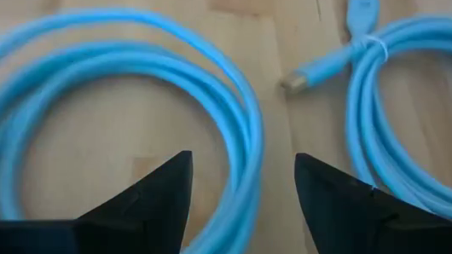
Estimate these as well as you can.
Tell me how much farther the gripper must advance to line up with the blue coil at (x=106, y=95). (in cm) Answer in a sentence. I'd say 4.4 cm.
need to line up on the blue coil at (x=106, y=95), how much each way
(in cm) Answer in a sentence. I'd say 7.0 cm left and 1.6 cm up.
